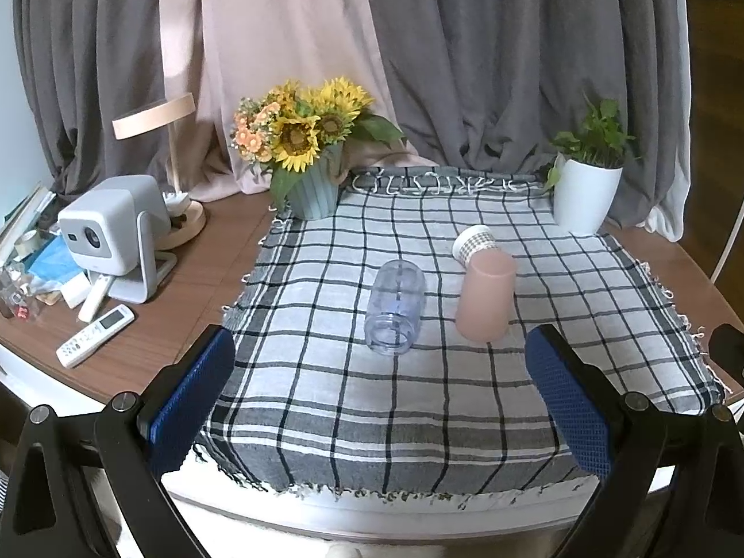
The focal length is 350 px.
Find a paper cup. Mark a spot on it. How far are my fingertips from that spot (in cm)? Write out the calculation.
Where the fingertips would meet: pixel (379, 318), depth: about 13.1 cm
Paper cup: pixel (477, 237), depth: about 53.2 cm
Ahead = object depth - fingertip depth = 53.2 - 13.1 = 40.1 cm
Right of the fingertips: about 15.2 cm
Down from the fingertips: about -1.8 cm
Total distance = sqrt(ahead^2 + right^2 + down^2) = sqrt(40.1^2 + 15.2^2 + (-1.8)^2) = 42.9 cm
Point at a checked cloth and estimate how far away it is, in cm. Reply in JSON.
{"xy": [312, 408], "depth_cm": 35.6}
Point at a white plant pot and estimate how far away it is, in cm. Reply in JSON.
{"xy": [583, 193], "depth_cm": 59.3}
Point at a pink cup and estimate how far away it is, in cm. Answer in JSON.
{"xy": [487, 292], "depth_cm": 39.9}
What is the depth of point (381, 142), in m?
0.792
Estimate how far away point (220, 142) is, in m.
0.837
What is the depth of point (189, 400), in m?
0.075
